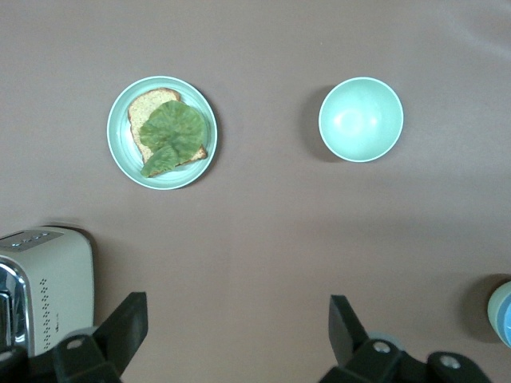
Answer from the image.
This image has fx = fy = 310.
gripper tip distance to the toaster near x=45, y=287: 44.3 centimetres
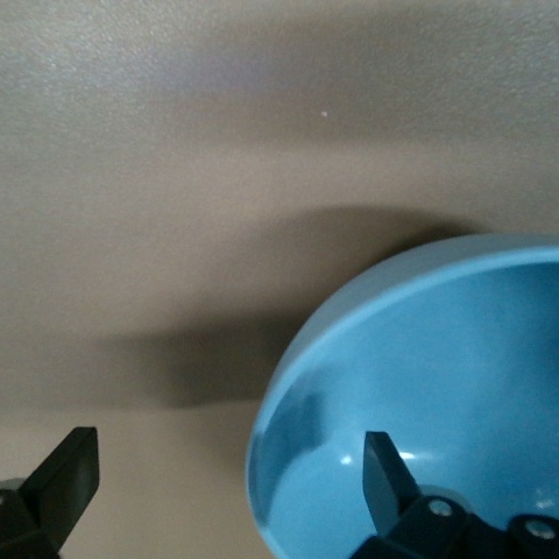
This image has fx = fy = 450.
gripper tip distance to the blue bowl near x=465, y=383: 9.1 centimetres
